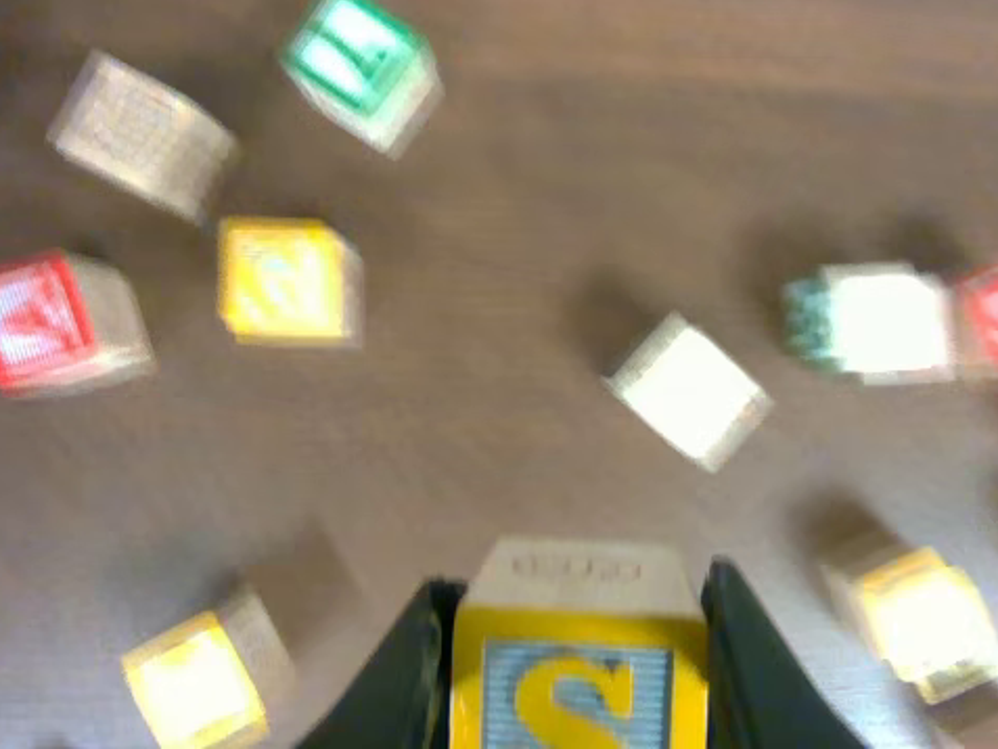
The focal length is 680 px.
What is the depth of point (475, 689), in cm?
7.1
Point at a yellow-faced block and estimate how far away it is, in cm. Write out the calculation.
Position in the image: (291, 268)
Edge pixels: (290, 220), (290, 342)
Span in pixels = 342 - 220 = 122 px
Physical span ≈ 3.5 cm
Distance from the camera = focal length × physical span / span in pixels = 680 × 3.5 / 122 = 19.5 cm
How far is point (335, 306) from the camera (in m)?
0.206
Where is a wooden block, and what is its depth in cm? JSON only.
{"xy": [578, 647], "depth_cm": 7.1}
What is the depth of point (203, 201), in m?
0.227
